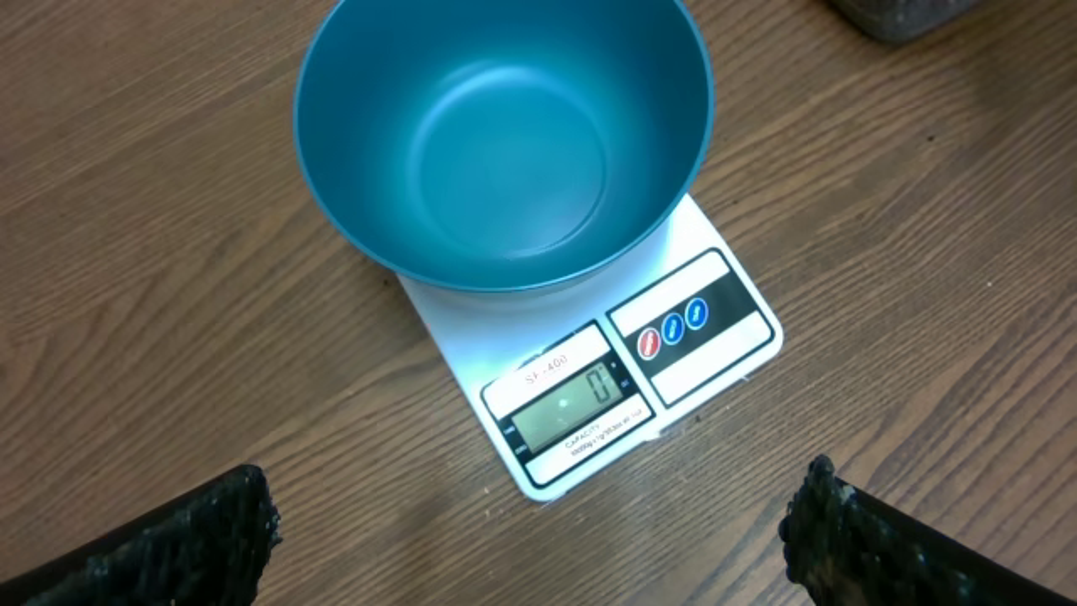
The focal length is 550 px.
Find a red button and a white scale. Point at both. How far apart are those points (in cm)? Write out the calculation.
Red button: pixel (648, 344), depth ≈ 27.0 cm
White scale: pixel (589, 361), depth ≈ 26.8 cm
Difference in the image plane ≈ 3.0 cm
Depth difference = 27.0 - 26.8 = 0.2 cm
Straight-line distance = √(difference in the image plane² + depth difference²) = √(3.0² + 0.2²) = 3.0 cm
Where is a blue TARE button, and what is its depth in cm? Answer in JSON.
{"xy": [697, 312], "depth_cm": 27.4}
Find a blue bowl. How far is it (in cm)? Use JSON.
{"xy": [502, 118], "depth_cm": 28.4}
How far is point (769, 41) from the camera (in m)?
0.34
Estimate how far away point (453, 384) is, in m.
0.29
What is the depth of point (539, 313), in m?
0.27
